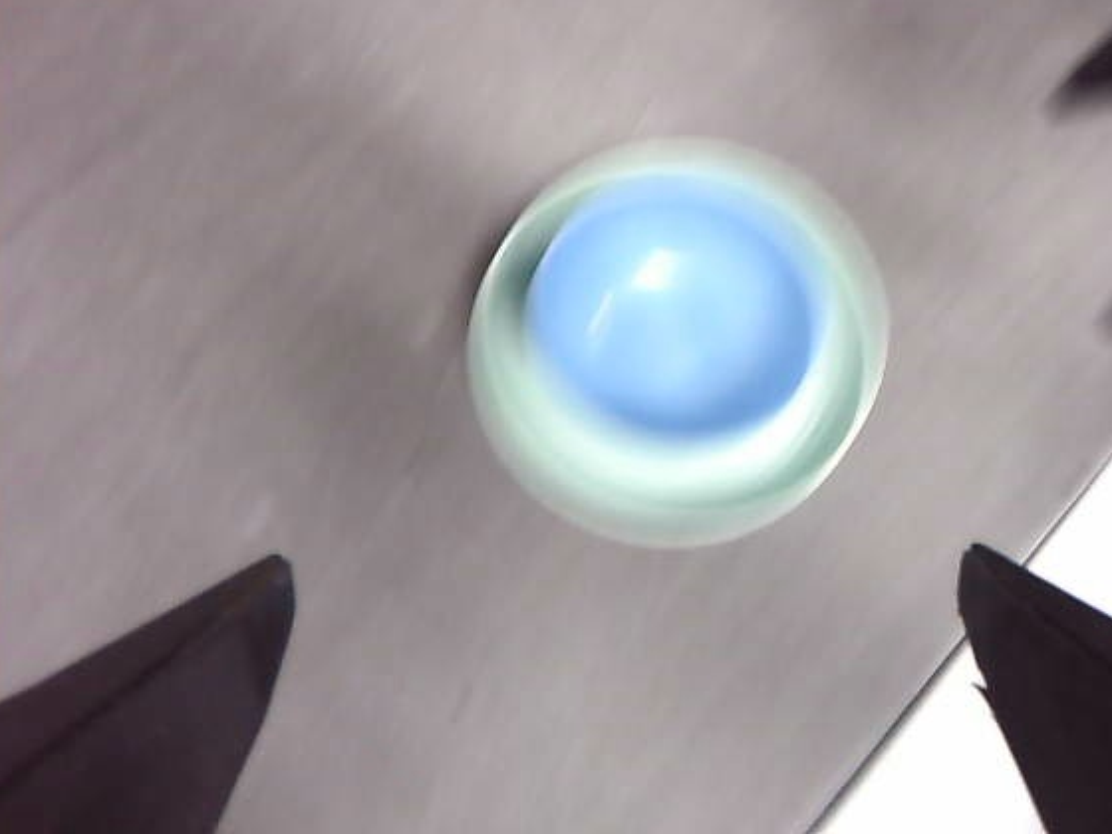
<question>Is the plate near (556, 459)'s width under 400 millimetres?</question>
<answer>yes</answer>
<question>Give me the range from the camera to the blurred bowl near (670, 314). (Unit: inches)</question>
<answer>About 18.6 inches from the camera.</answer>
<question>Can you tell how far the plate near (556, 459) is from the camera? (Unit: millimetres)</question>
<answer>It's roughly 451 millimetres from the lens.</answer>
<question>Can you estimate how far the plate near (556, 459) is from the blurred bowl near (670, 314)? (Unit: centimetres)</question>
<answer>9.6 centimetres</answer>
